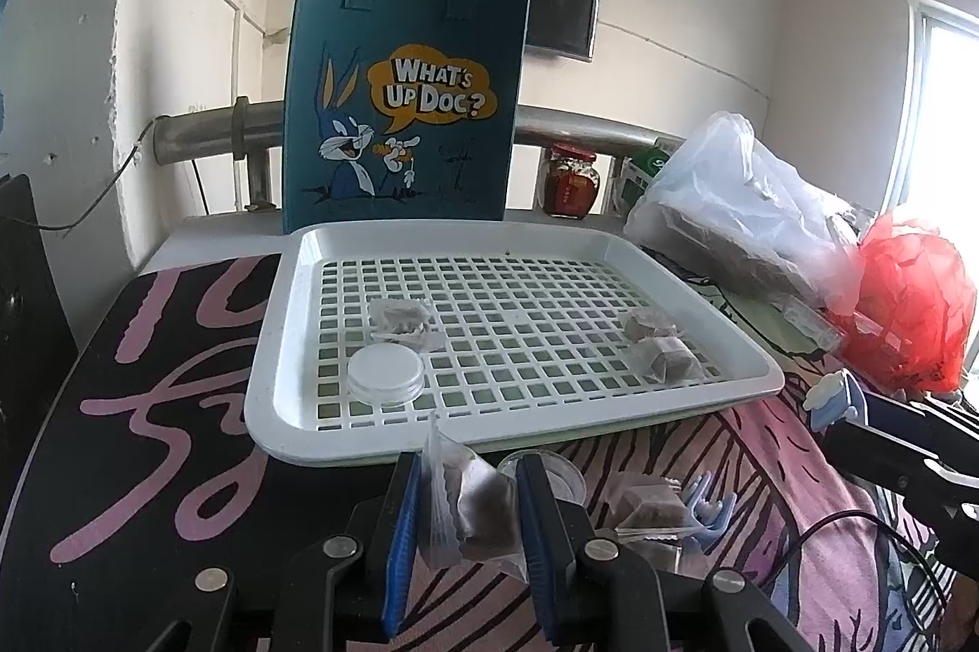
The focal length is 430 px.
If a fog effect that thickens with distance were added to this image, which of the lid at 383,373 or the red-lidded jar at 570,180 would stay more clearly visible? the lid
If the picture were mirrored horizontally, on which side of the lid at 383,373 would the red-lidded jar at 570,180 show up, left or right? left
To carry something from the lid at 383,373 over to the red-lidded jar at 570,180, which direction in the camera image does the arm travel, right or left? right
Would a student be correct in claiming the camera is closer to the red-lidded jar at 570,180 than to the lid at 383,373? no
